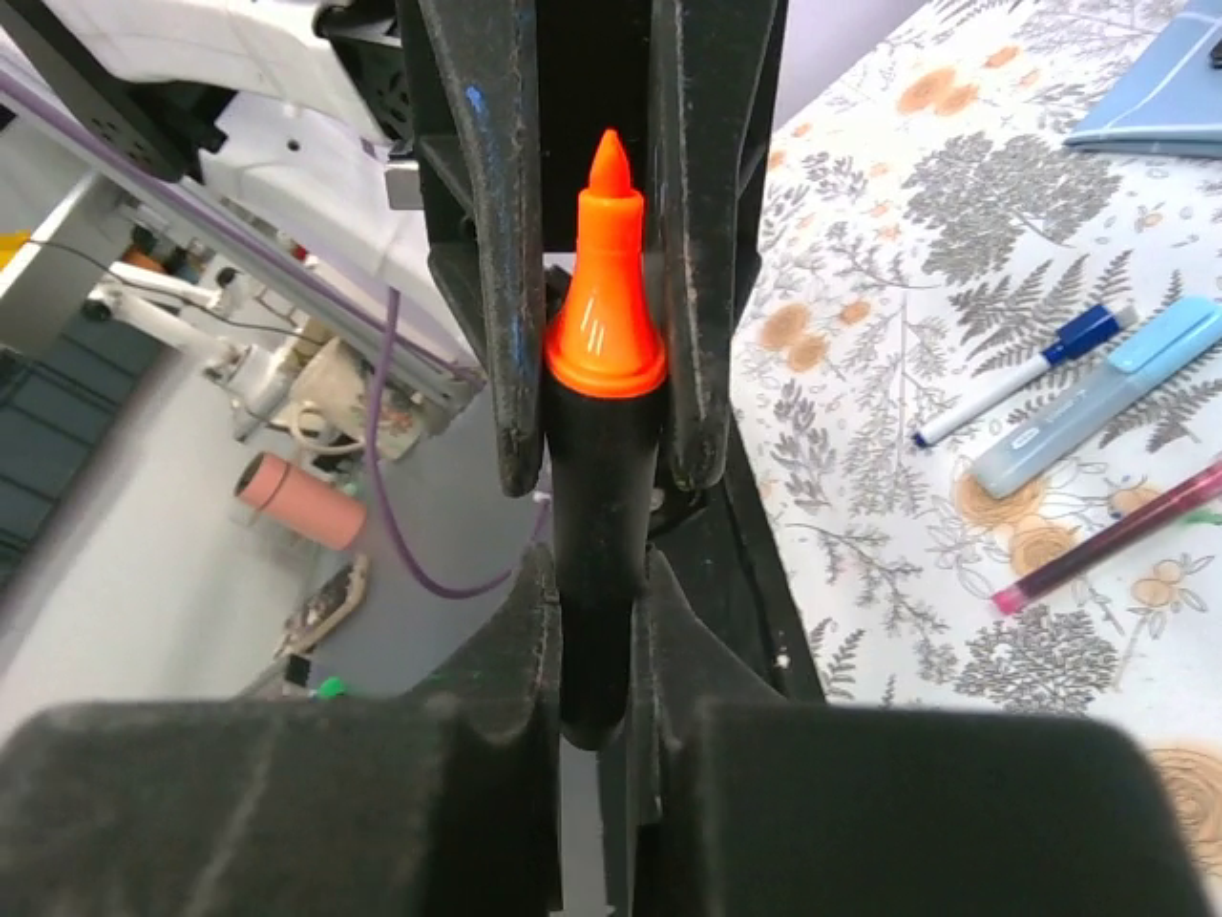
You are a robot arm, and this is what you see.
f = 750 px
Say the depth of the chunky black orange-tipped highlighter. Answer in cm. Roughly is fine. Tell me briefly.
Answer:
About 9 cm from the camera.
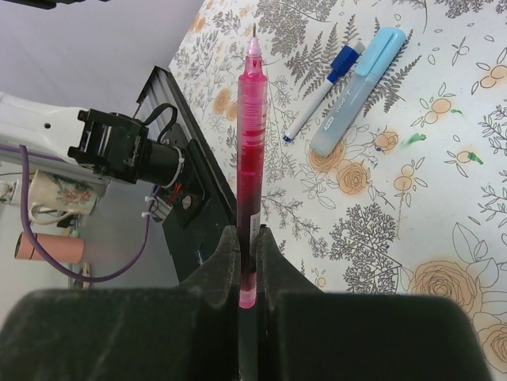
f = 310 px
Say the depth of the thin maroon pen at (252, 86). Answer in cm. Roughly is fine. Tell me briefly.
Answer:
About 10 cm from the camera.
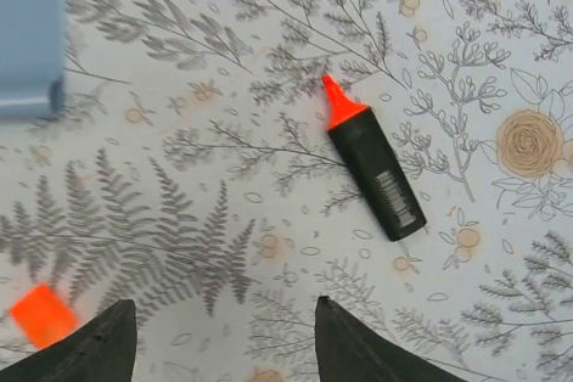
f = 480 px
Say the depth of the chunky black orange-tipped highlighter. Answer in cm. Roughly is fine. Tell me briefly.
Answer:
About 26 cm from the camera.
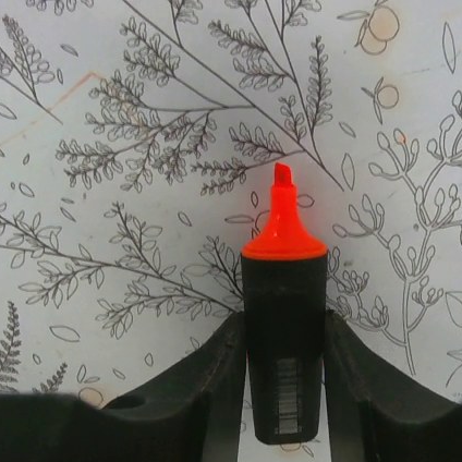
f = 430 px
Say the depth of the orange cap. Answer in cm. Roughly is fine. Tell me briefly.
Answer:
About 13 cm from the camera.
